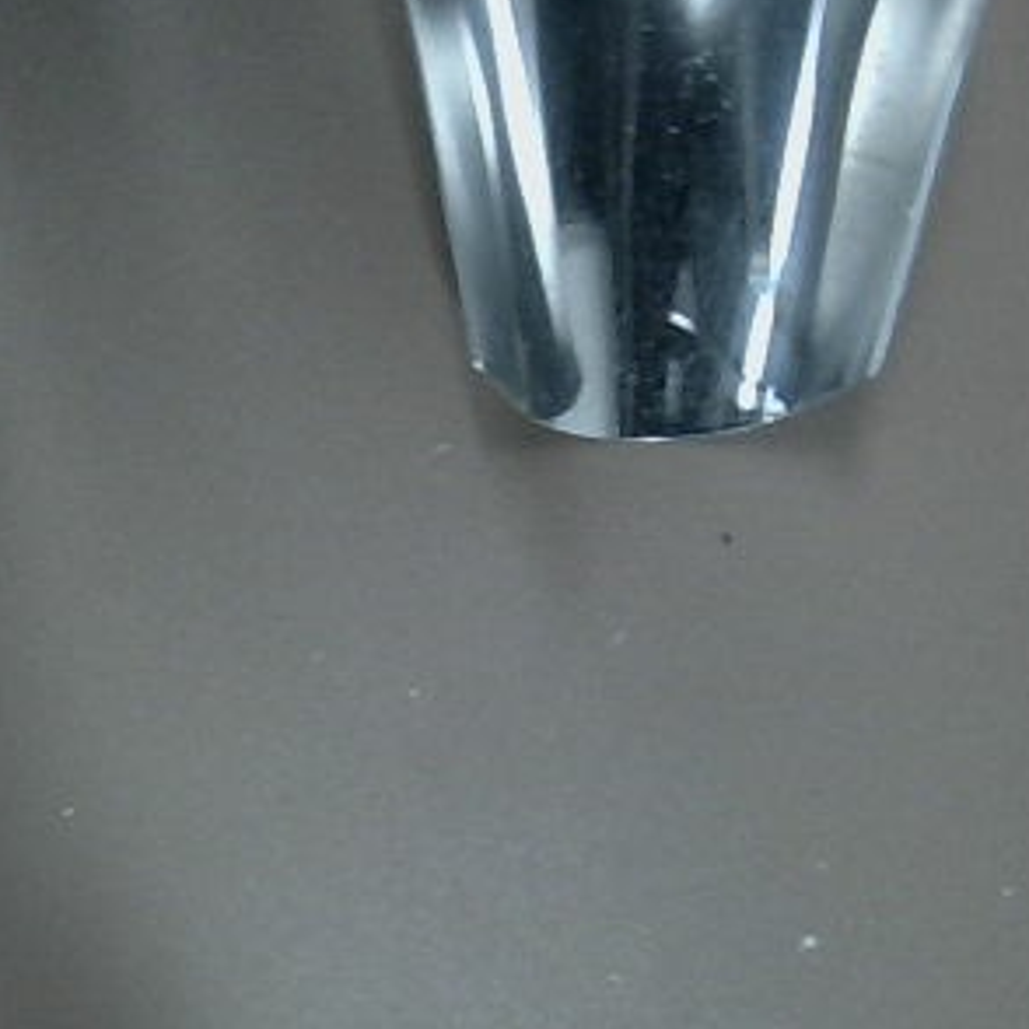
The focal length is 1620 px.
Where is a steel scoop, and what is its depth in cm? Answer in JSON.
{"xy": [691, 117], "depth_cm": 26.4}
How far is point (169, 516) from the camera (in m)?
0.291
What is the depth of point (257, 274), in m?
0.286
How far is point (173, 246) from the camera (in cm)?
28.4
